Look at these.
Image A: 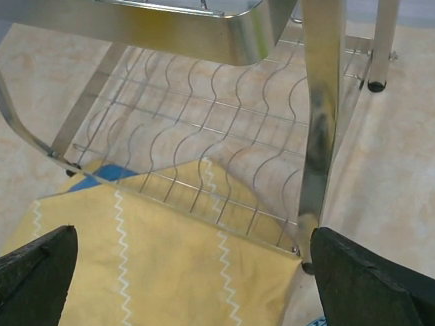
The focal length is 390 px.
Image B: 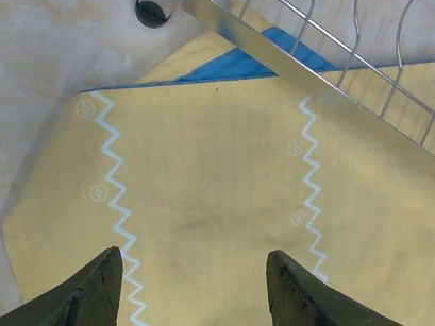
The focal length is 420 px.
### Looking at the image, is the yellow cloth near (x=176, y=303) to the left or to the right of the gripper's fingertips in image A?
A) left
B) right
A

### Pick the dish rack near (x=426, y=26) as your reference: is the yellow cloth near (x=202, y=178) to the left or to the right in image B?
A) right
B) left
B

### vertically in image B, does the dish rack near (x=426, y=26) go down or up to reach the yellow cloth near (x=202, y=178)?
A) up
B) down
B

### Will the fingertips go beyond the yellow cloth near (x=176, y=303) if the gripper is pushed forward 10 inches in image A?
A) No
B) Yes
B

